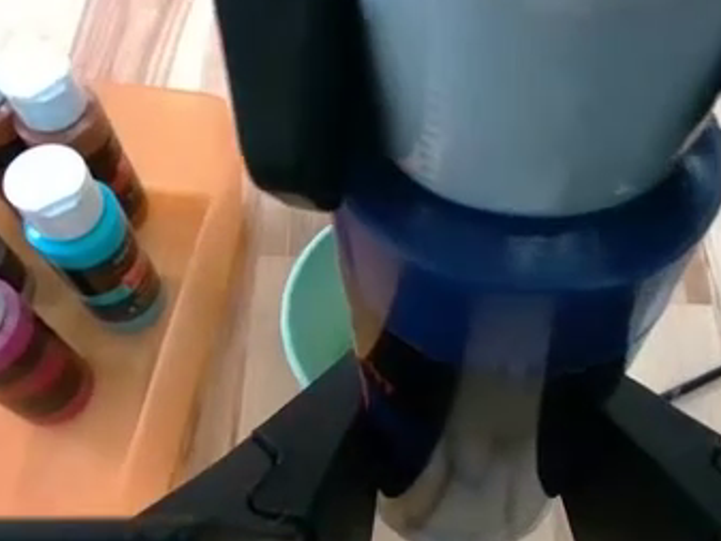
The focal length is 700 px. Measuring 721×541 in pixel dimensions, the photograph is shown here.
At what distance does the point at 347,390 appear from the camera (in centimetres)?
9.0

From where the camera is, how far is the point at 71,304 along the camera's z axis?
0.33 m

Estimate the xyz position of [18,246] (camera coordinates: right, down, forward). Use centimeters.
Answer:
(-16.5, -1.1, 34.5)

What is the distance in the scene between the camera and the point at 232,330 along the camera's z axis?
324 millimetres

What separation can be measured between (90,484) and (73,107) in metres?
0.15

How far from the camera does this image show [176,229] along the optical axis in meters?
0.35

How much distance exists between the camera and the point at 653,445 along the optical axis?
0.236 ft

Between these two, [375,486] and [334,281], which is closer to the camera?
[375,486]

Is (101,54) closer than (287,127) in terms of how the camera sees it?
No

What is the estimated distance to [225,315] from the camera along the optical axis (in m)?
0.33

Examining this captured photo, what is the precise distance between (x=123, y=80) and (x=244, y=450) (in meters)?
0.37

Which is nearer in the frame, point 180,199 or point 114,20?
point 180,199

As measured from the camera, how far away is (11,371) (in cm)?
25.4

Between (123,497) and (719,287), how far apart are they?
0.948 ft

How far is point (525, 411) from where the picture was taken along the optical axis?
0.228 feet

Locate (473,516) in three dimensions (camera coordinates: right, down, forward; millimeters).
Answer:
(15, 33, 92)

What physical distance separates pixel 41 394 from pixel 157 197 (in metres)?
0.12

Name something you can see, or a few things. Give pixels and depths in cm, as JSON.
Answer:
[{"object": "pale green cup", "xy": [302, 311], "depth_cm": 22.3}, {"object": "orange tray", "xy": [176, 426], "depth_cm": 30.2}, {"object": "dark blue paint bottle", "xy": [538, 56], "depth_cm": 4.0}]
